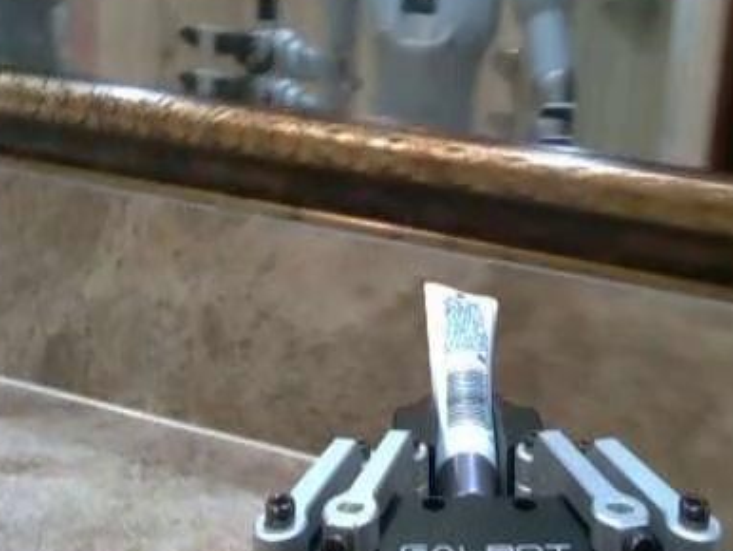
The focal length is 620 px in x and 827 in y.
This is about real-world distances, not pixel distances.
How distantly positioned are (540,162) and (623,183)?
4.9cm

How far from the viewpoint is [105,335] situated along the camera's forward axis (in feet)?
1.57

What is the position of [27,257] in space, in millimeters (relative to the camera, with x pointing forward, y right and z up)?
(488, -250, 11)

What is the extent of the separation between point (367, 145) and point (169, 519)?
20.1 cm

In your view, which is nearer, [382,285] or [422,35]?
[382,285]

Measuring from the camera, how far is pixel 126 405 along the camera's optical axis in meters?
0.48

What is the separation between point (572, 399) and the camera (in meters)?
0.38

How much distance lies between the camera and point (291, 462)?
0.44 meters

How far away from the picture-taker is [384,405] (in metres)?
0.42

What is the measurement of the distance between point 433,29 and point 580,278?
0.86 m

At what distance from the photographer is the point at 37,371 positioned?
499mm

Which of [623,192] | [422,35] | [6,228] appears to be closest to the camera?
[623,192]

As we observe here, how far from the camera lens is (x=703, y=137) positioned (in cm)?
136.0

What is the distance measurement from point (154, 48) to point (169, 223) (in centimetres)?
214.2

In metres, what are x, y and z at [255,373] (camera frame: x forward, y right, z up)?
(0.446, -0.076, -0.050)

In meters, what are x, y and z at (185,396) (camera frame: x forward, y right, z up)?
(0.464, -0.128, -0.064)

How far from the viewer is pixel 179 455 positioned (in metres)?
0.43

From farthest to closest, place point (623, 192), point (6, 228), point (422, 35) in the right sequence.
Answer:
point (422, 35) → point (6, 228) → point (623, 192)

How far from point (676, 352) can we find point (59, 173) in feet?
1.43

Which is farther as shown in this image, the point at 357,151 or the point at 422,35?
the point at 422,35

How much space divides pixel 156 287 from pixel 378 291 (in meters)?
0.16

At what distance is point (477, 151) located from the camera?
368 millimetres
